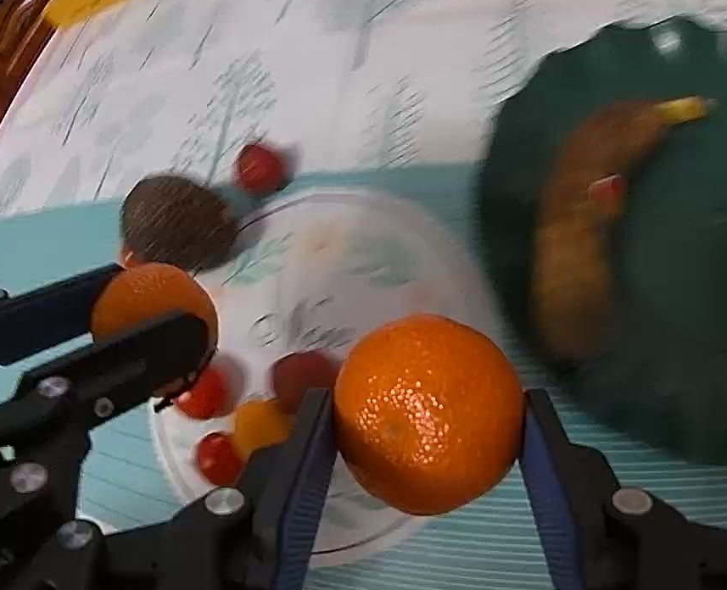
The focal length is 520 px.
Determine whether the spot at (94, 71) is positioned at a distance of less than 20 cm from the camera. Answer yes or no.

no

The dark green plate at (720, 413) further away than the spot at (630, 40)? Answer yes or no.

no

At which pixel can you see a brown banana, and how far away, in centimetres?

(573, 226), 20 cm

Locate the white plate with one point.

(357, 244)

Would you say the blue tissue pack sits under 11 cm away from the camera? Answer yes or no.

I don't see the blue tissue pack anywhere in the frame.

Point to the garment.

The camera can't see the garment from here.

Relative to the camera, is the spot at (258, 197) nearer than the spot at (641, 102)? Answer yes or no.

no

